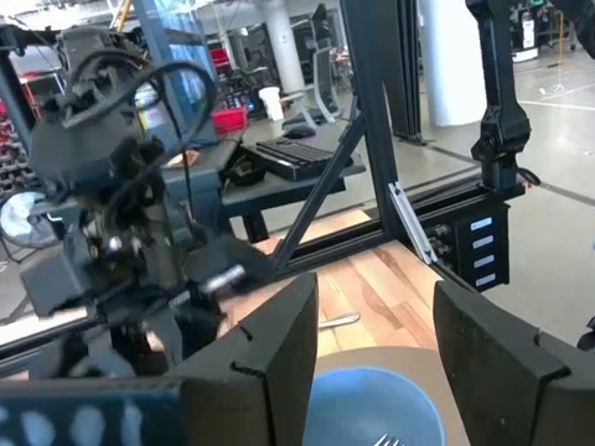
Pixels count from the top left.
### Give me the depth of the surface at (265, 296). Round it.
66 cm

### Looking at this photo, what's the depth of the surface at (489, 126)? Round it.
70 cm

### What's the camera depth reading for the surface at (419, 46)? Round it.
363 cm

### Which is nearer in depth, the surface at (548, 129) or the surface at (55, 231)?
the surface at (55, 231)

### Next, the distance between the surface at (441, 87) and the surface at (489, 126). Round it.
361 cm

### Which one's nearer, the surface at (441, 87) or the surface at (383, 114)?
the surface at (383, 114)

### Measure the surface at (383, 114) to the surface at (548, 129), straight line. Round it.
379 cm

